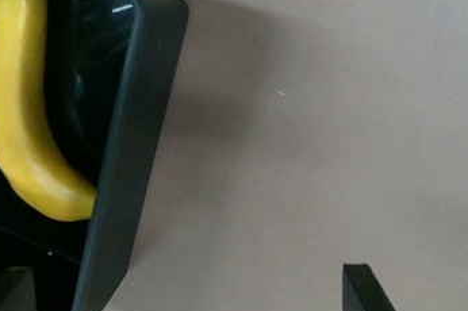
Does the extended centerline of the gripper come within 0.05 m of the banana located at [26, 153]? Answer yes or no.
No
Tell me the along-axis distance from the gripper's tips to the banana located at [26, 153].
Roughly 19.6 cm.
